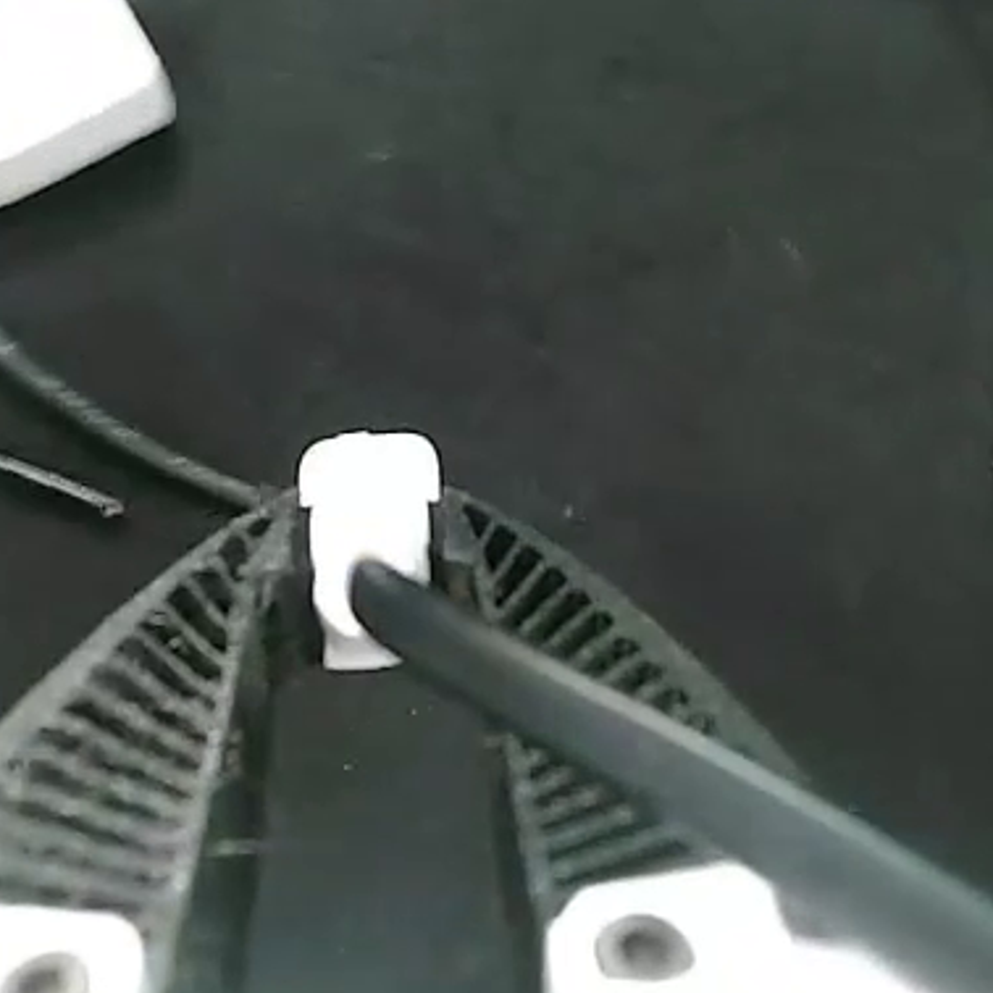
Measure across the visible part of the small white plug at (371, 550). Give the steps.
Physical size ≈ 1.4 cm
Edges: (311, 550), (442, 550)
Size in pixels = 442 - 311 = 131 px
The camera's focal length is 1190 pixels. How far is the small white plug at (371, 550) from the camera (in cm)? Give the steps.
Depth = focal length · physical size / size in pixels = 1190 · 1.4 / 131 = 12.7 cm
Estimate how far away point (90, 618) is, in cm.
20.1
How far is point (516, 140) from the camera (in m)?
0.224
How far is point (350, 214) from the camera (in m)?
0.219
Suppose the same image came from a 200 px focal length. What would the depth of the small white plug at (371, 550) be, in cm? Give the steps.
Depth = focal length · physical size / size in pixels = 200 · 1.4 / 131 = 2.1 cm
